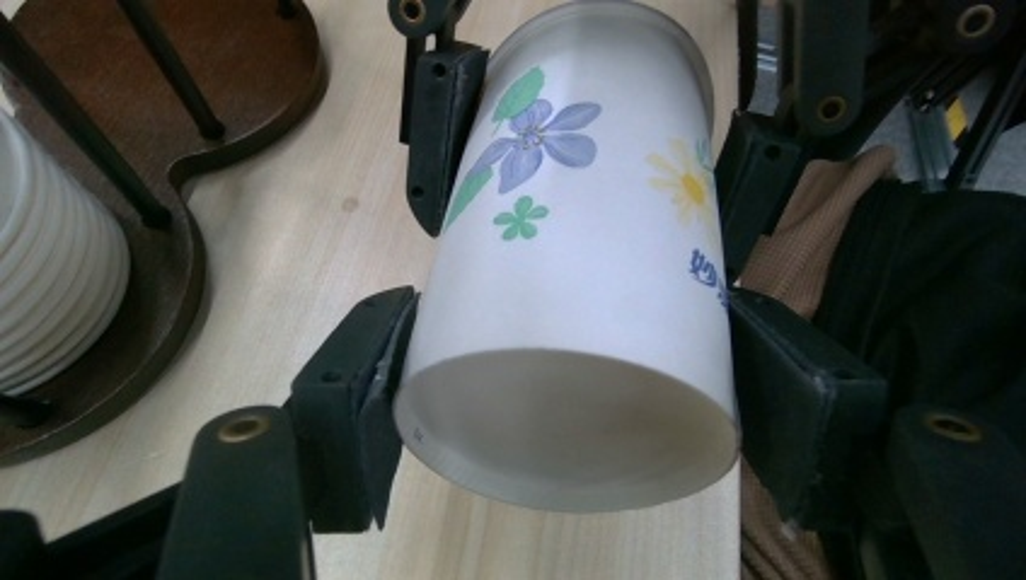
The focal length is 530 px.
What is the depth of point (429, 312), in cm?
7.3
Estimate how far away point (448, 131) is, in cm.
10.7
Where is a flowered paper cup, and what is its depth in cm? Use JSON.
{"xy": [565, 404], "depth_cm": 6.6}
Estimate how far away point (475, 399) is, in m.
0.069
